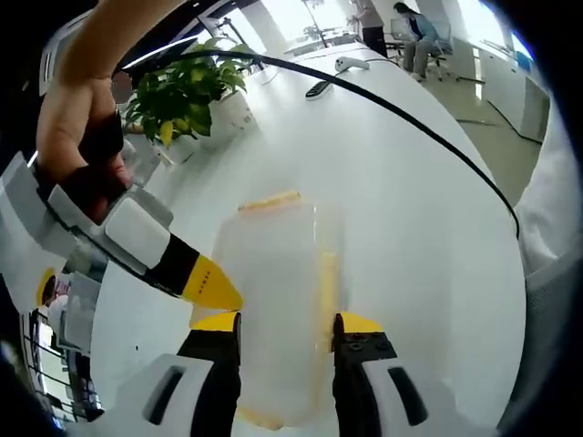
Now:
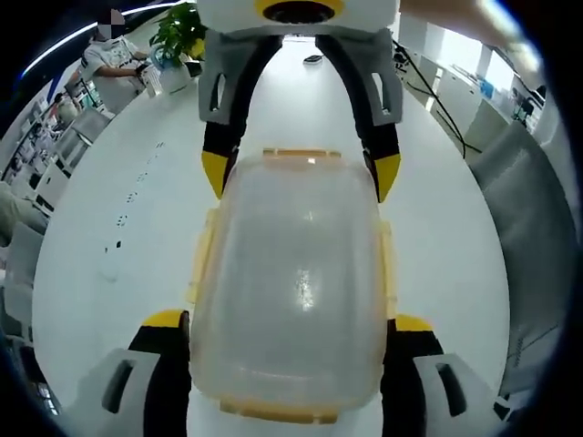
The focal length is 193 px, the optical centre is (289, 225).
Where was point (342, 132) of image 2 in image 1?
[291, 283]
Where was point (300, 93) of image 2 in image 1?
[272, 181]
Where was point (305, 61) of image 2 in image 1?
[307, 97]
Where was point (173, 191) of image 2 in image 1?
[159, 324]
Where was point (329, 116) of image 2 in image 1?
[288, 240]
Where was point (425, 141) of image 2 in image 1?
[449, 270]
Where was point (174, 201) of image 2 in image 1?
[160, 334]
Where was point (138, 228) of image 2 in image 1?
[146, 342]
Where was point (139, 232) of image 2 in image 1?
[146, 346]
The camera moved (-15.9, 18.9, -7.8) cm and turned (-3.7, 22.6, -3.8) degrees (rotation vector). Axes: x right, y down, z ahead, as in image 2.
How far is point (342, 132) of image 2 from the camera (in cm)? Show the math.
In image 1: (291, 283)
Lens distortion: too large to triangulate
Depth by eye ≈ 26.3 cm
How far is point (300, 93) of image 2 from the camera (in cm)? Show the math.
In image 1: (272, 181)
Lens distortion: too large to triangulate
Depth by eye ≈ 34.4 cm
